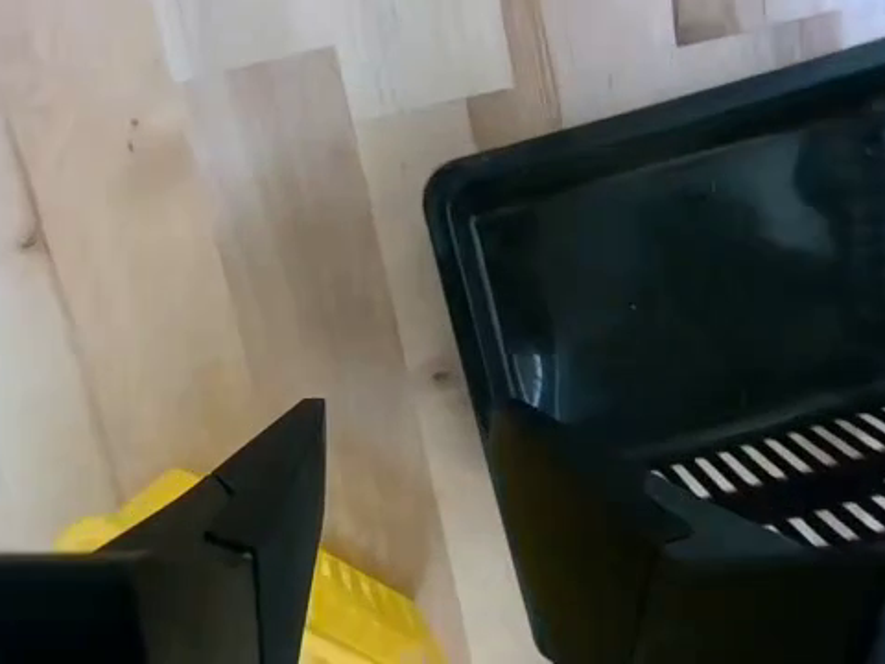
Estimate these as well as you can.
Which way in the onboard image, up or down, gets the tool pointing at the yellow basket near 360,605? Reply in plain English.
Down, in the image.
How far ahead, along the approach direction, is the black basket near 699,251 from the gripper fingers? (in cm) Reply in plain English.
That'd be 6.4 centimetres.
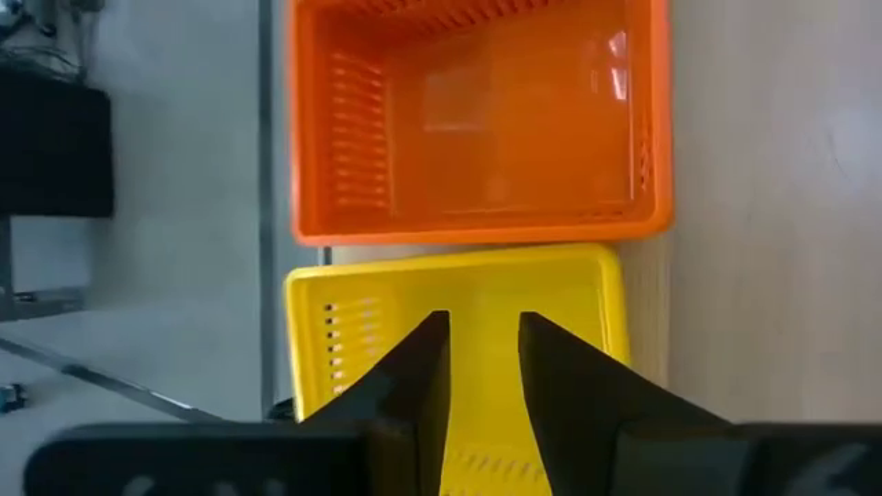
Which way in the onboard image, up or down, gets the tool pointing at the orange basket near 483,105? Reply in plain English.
Up, in the image.
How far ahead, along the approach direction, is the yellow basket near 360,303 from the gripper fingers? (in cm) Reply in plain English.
That'd be 15.5 centimetres.
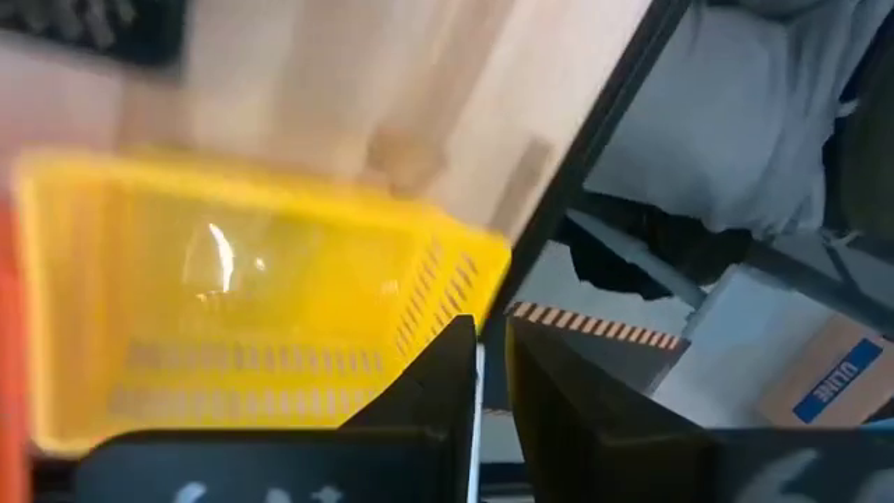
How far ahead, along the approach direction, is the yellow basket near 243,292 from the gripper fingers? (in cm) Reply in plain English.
That'd be 11.8 centimetres.
